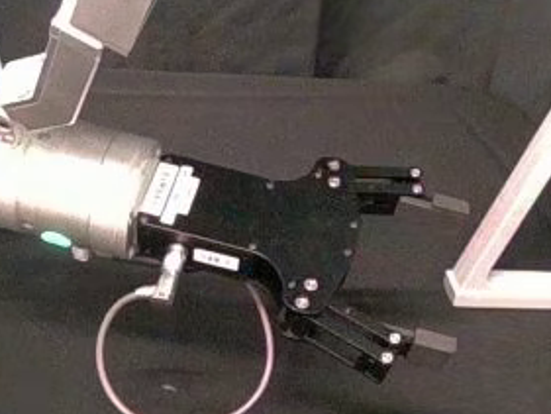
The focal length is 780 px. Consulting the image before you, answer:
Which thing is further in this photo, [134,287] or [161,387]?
[134,287]

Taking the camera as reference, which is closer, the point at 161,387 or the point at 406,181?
the point at 406,181

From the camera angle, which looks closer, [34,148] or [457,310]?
[34,148]

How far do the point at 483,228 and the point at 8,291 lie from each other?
0.966 feet

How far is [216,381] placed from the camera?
416mm

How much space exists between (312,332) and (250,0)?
477 millimetres

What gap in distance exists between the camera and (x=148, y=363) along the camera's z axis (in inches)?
16.60

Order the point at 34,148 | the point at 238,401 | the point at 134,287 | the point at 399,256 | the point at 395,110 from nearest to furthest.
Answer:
the point at 34,148 → the point at 238,401 → the point at 134,287 → the point at 399,256 → the point at 395,110

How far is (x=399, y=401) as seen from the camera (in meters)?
0.422

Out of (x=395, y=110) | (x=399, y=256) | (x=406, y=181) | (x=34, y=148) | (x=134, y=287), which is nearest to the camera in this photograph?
(x=34, y=148)

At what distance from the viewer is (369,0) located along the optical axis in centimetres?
76.9

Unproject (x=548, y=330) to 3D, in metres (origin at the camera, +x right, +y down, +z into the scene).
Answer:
(0.174, 0.079, 0.489)

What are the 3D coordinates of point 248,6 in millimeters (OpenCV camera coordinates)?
(-26, -187, 745)

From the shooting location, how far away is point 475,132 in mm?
722

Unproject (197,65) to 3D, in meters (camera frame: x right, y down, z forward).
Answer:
(-0.077, -0.137, 0.774)

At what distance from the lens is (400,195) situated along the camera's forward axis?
37.4 cm

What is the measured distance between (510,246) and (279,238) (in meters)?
0.284

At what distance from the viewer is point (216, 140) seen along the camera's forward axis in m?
0.659

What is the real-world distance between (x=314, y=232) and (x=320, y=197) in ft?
0.068

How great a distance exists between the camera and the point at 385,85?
79.3 centimetres

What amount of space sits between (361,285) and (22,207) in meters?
0.245

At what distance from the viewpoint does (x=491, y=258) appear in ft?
1.586

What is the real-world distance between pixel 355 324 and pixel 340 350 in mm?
13
